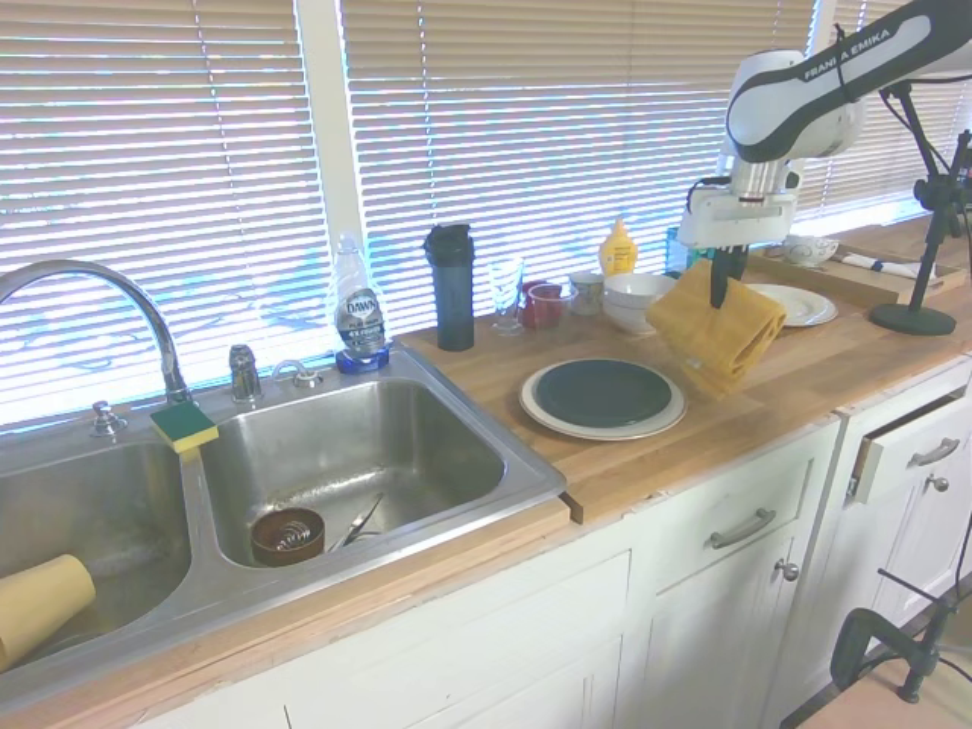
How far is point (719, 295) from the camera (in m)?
0.929
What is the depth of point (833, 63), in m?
0.627
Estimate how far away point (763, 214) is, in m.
0.886
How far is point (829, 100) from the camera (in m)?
0.637
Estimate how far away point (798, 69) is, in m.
0.658
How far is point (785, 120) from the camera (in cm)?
67.3
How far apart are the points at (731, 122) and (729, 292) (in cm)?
28.2
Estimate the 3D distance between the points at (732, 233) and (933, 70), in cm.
31.0
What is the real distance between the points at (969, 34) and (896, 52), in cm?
5.5
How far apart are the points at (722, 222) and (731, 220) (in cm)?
1.7
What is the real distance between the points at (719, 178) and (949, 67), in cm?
29.0
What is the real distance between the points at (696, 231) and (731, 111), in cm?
16.6
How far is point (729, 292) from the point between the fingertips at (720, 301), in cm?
2.1
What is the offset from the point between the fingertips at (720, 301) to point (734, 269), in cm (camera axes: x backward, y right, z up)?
3.0, 0.9, 4.5
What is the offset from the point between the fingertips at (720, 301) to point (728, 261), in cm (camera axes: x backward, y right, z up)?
4.2, -0.5, 5.5
